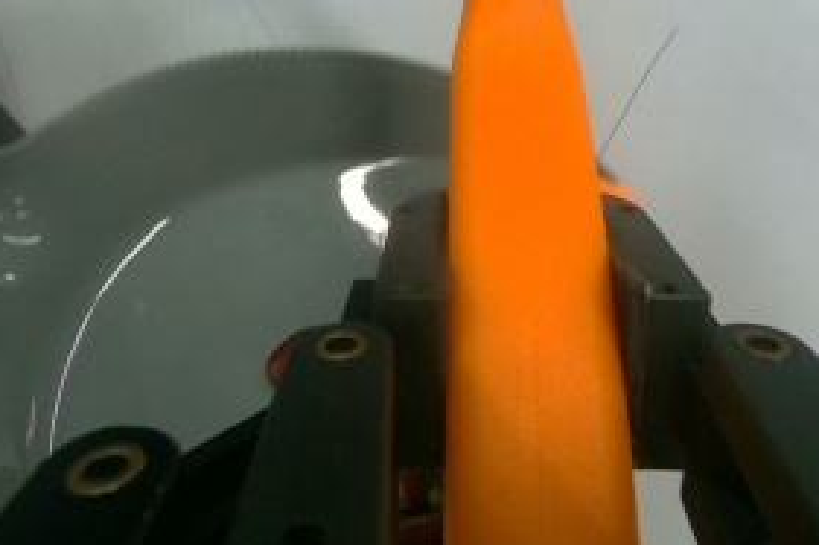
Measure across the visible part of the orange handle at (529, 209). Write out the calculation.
True size ~ 2.2 cm
Opposite edges: (450, 209), (598, 209)
Size in the image = 598 - 450 = 148 px
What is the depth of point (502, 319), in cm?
8.2
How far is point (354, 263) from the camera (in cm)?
18.5
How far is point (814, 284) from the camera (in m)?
0.17
